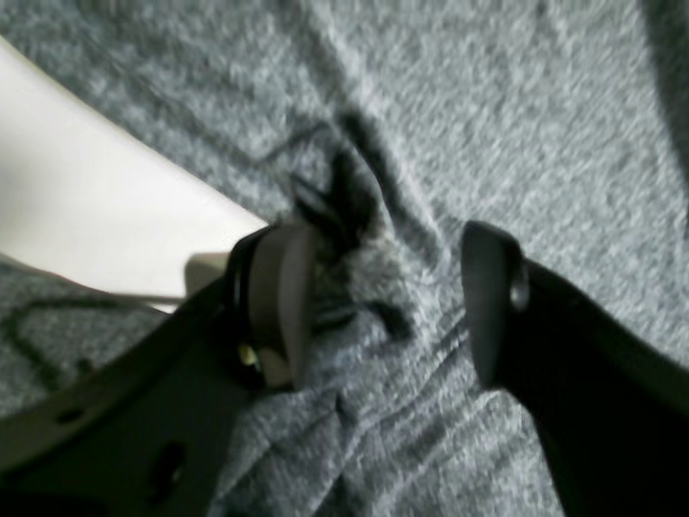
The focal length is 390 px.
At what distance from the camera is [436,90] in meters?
0.15

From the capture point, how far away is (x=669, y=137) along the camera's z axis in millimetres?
166

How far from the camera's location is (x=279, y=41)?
138 mm

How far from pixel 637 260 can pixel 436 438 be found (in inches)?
4.83

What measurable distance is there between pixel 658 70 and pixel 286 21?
0.530 feet

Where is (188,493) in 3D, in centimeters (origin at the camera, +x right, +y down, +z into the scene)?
(-2.9, 4.4, 7.6)

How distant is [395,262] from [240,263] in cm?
6.6

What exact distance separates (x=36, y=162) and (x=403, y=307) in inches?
4.93

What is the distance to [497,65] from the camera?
152 millimetres

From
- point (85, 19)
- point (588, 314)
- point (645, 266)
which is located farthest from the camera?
point (645, 266)

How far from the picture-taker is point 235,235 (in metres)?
0.14

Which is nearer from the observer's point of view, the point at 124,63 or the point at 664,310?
the point at 124,63

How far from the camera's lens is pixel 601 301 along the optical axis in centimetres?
16.8

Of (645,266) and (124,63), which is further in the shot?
(645,266)

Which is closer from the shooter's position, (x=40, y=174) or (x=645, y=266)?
(x=40, y=174)

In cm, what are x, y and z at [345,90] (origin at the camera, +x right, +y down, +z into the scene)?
(0.1, -6.1, 14.2)

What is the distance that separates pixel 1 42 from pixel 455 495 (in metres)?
0.22

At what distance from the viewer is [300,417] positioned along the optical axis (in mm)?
139

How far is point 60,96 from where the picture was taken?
13.0 cm

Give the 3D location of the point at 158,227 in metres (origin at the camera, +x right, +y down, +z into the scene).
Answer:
(-0.061, -0.010, 0.138)

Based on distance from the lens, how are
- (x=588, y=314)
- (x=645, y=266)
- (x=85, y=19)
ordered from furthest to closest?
1. (x=645, y=266)
2. (x=85, y=19)
3. (x=588, y=314)

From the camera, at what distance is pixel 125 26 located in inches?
5.16

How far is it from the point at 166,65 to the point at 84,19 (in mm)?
26
